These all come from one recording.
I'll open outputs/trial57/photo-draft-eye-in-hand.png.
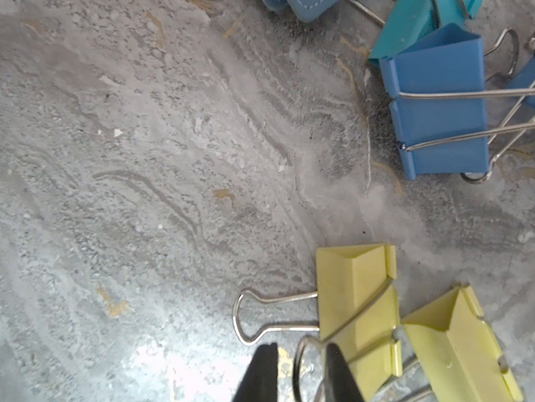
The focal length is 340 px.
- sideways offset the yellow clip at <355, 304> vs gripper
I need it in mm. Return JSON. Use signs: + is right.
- {"right_mm": 20}
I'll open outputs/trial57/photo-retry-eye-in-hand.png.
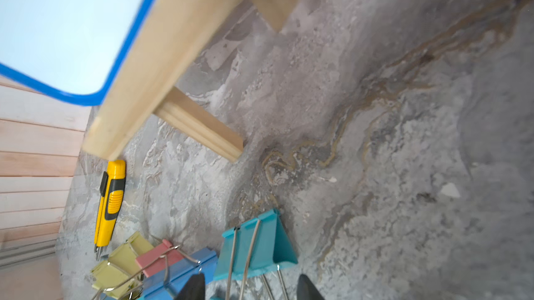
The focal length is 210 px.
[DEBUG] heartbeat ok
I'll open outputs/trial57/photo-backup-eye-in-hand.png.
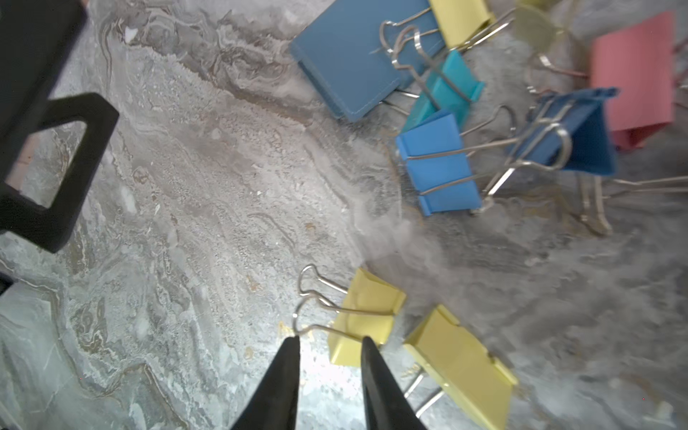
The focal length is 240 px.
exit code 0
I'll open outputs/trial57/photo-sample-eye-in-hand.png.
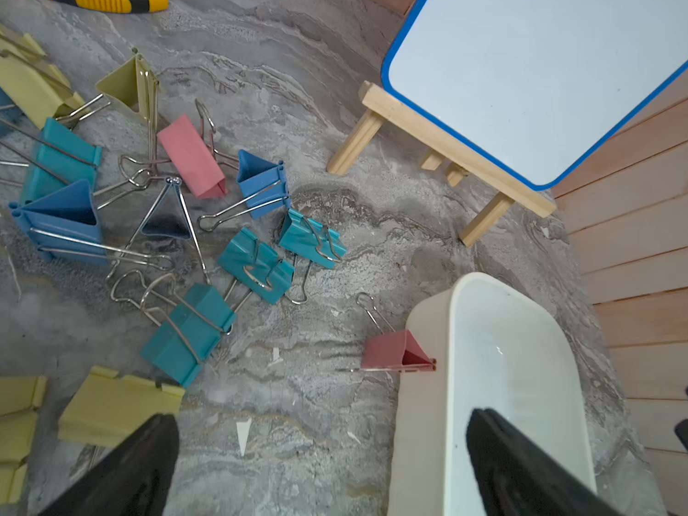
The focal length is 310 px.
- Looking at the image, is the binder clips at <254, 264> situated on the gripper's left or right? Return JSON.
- {"estimate": "left"}
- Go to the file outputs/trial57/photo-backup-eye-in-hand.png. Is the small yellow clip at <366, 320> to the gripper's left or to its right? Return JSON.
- {"estimate": "right"}
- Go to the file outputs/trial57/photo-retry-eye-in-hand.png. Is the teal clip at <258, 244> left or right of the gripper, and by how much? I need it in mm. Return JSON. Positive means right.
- {"right_mm": 4}
